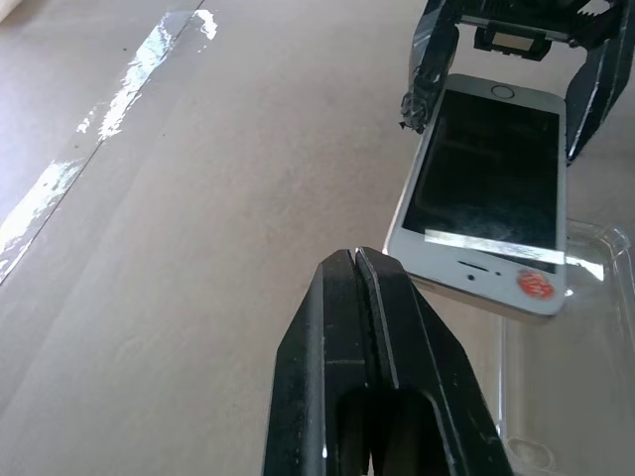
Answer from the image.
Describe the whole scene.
Two black grippers are over a plain brownish-grey surface, and the one at the top is around a phone. A clear plastic container sits at the lower right. Shiny clear tape runs along a seam on the left.
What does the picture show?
A white phone with a dark screen is held between black gripper jaws above a brownish-grey surface, with another black gripper in the foreground.
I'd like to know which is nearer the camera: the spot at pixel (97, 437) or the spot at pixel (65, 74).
spot at pixel (97, 437)
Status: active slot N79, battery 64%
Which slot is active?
The active slot is N79.
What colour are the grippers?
The grippers are black.
